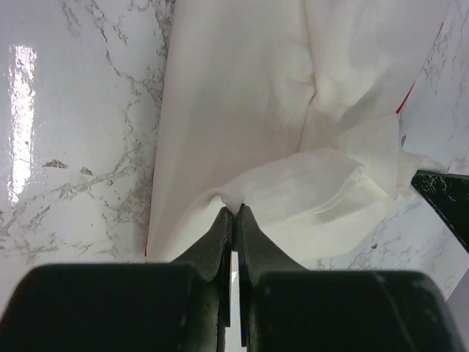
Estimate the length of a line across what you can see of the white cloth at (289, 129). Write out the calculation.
True size ≈ 19.1 cm
Edges: (160, 127), (398, 131)
Size in pixels = √((398 - 160)² + (131 - 127)²) = 238 px
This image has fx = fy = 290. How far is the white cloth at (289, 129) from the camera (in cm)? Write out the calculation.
Depth = focal length × true size / size in pixels = 290 × 19.1 / 238 = 23.3 cm
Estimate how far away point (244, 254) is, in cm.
8.6
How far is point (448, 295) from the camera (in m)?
0.63
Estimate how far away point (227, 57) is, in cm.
21.5
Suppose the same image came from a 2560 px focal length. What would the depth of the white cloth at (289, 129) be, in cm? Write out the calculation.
Depth = focal length × true size / size in pixels = 2560 × 19.1 / 238 = 205.4 cm
